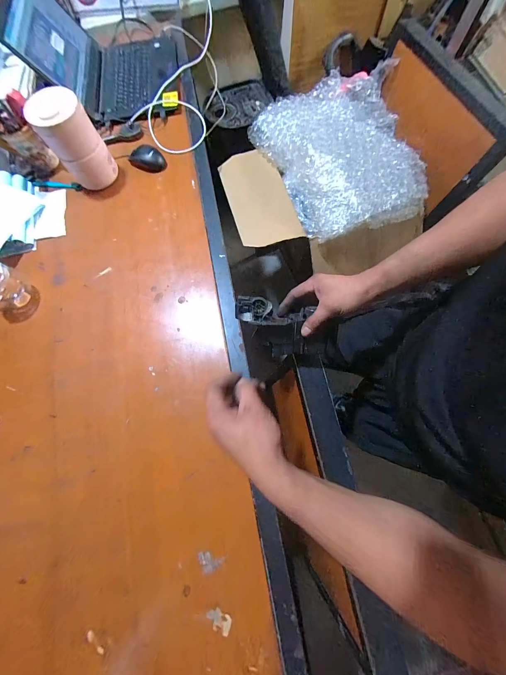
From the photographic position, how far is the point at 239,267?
142.1cm

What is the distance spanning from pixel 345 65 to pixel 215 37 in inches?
24.09

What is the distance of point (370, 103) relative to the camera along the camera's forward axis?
798 mm

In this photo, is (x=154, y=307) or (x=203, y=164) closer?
(x=154, y=307)

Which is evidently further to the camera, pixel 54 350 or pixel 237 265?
pixel 237 265

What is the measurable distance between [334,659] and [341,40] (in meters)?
2.012

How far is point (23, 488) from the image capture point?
511mm

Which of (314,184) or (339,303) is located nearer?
(339,303)

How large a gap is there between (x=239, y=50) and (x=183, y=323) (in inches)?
52.62

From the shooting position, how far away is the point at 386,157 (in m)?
0.712

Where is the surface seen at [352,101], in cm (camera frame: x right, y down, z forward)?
(30.6, -72.5, 79.1)

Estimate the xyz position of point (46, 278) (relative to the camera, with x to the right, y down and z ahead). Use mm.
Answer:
(-527, -150, 656)

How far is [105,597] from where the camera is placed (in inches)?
17.97

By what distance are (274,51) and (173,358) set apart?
1.437 metres

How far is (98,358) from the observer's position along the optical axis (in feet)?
1.891

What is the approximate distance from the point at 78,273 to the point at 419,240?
73.1 cm

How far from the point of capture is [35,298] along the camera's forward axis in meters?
0.645

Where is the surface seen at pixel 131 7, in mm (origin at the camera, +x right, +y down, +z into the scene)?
(-465, -1260, 984)

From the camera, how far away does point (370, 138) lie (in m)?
0.721

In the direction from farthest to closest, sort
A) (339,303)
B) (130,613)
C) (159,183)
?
(159,183) > (130,613) > (339,303)

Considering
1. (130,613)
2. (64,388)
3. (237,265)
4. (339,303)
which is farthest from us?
(237,265)

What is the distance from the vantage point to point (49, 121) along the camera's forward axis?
587 millimetres

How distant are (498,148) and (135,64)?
1.103 meters
